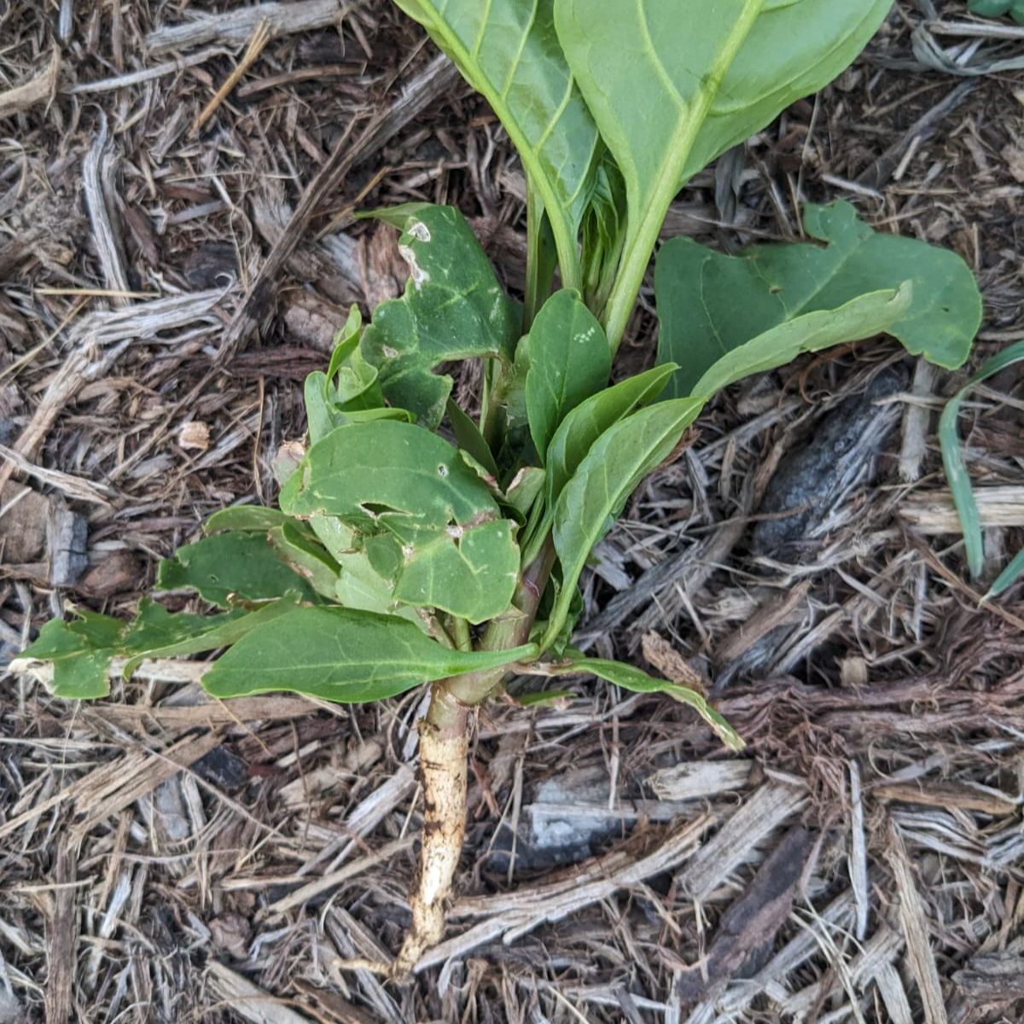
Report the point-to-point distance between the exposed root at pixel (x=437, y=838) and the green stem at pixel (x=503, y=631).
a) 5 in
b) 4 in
b)
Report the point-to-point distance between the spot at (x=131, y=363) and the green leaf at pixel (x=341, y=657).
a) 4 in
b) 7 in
b)
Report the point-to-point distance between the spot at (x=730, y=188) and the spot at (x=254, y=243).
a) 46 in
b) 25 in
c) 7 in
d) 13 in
c)
